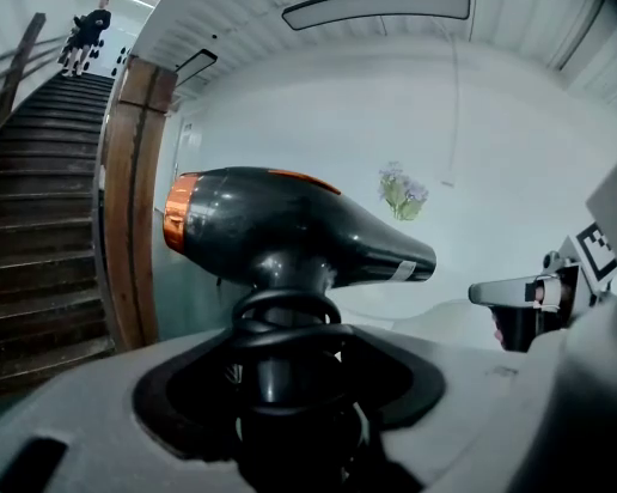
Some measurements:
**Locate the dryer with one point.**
column 291, row 225

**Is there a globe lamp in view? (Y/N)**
N.

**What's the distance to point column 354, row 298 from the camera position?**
The distance between the lens and point column 354, row 298 is 446mm.

